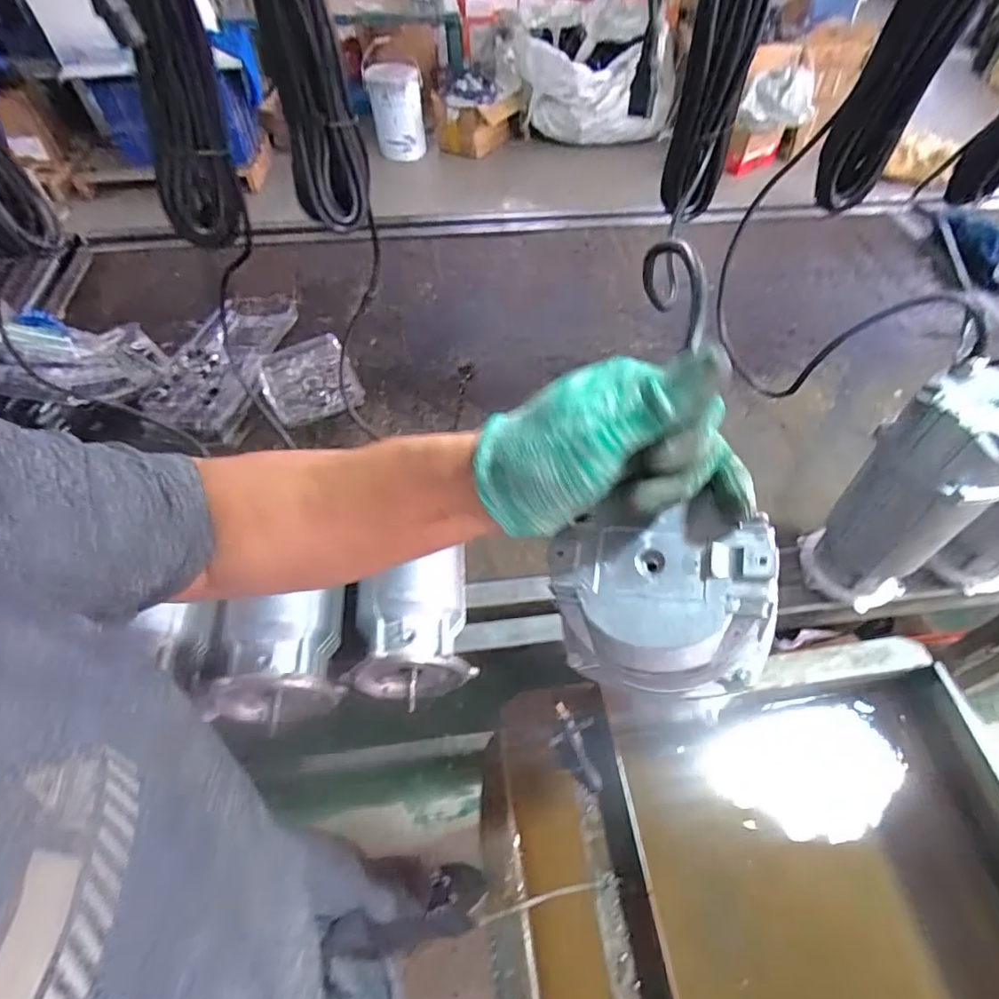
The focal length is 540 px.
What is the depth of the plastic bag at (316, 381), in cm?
93.5
